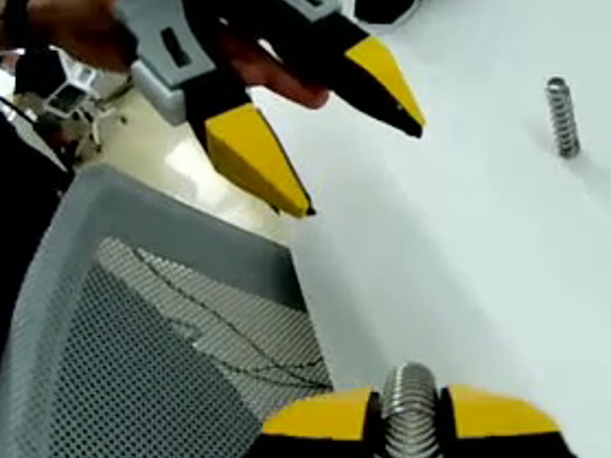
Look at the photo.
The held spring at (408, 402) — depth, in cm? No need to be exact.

11

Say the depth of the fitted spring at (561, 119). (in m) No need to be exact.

0.24

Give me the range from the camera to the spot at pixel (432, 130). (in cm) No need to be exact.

35

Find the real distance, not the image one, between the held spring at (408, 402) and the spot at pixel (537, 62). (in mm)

340

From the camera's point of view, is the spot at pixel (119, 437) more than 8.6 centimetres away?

yep

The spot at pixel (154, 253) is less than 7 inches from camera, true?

nope

